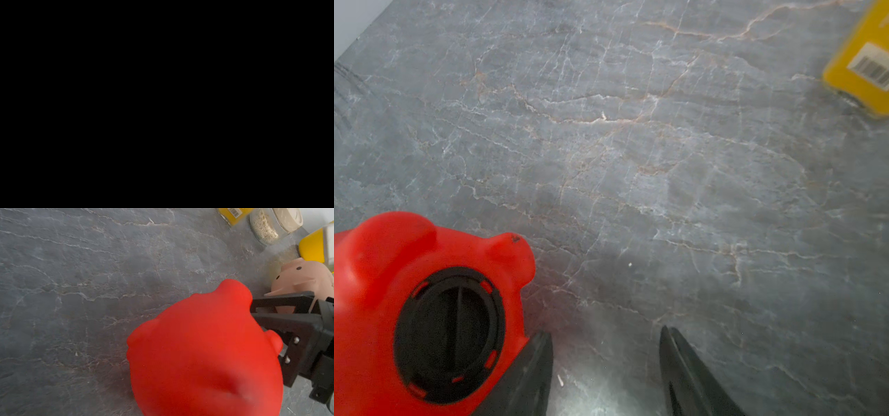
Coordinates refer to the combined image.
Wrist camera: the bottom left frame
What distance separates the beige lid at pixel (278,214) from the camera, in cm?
Estimated at 31.8 cm.

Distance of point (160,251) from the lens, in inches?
I'd estimate 9.2 in.

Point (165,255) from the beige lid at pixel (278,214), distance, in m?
It's about 0.238 m.

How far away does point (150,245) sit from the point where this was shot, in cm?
Somewhere near 23.0 cm.

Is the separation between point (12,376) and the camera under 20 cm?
yes

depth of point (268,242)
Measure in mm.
I'd say 366 mm.

